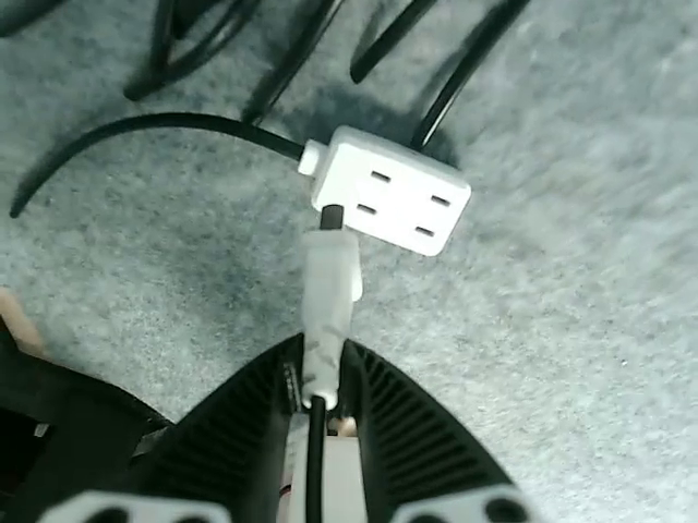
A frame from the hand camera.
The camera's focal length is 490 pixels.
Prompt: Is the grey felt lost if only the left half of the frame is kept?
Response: no

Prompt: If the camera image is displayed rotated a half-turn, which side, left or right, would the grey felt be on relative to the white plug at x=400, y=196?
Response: right

